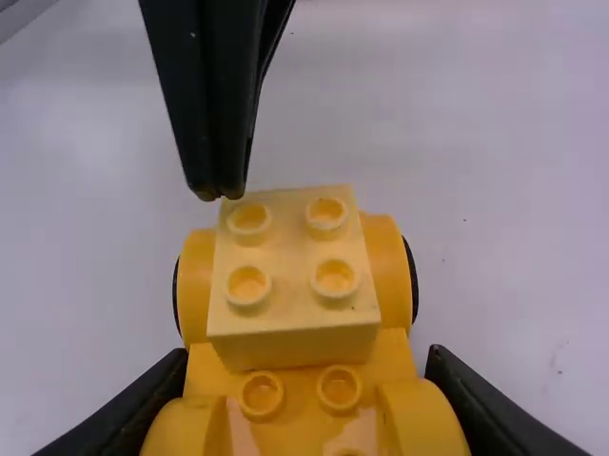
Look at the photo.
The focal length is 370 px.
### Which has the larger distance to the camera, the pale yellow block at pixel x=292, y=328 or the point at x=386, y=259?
The point at x=386, y=259.

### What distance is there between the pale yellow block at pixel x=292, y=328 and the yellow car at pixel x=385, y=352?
About 2.7 cm.

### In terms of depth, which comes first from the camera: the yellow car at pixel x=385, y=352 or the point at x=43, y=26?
The yellow car at pixel x=385, y=352.

